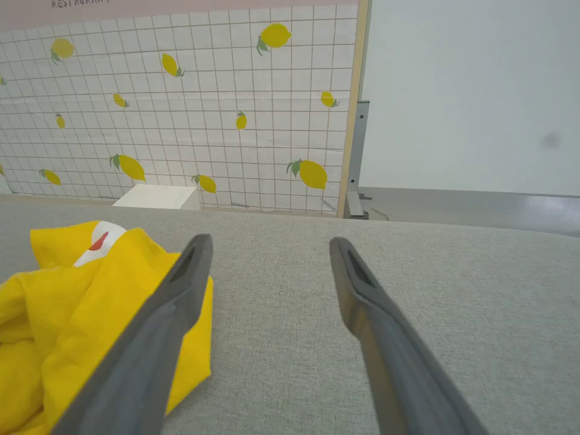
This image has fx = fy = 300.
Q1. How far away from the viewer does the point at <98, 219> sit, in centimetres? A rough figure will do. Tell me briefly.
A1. In this image, the depth of the point at <98, 219> is roughly 39 cm.

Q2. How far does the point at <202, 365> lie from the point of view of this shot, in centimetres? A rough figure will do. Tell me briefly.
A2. The camera sees the point at <202, 365> at a depth of 19 cm.

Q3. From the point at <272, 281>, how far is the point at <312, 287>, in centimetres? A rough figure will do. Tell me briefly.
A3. The real-world distance between the point at <272, 281> and the point at <312, 287> is approximately 4 cm.

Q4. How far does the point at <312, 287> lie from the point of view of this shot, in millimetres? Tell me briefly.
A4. The point at <312, 287> is at a depth of 282 mm.

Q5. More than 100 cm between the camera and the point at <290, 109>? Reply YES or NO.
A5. NO.

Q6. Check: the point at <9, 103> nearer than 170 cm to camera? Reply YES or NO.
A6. YES.

